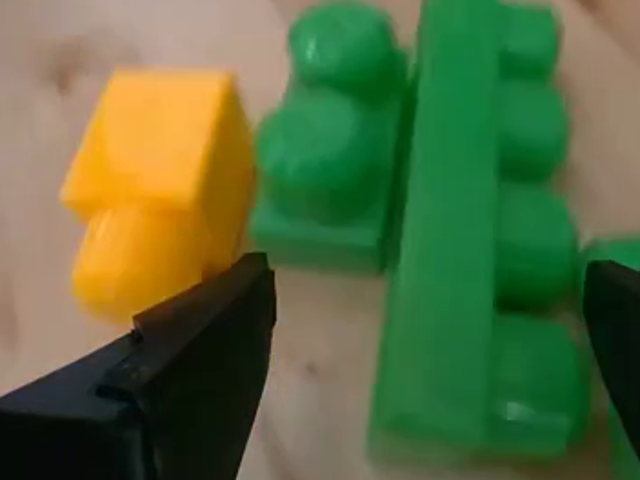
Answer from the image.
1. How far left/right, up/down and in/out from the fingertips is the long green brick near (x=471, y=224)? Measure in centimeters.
right by 0.8 cm, up by 1.0 cm, forward by 1.1 cm
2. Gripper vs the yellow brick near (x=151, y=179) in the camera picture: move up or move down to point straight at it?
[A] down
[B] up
[B] up
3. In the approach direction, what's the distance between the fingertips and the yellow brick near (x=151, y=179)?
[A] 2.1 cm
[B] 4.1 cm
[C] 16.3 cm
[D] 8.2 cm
[A] 2.1 cm
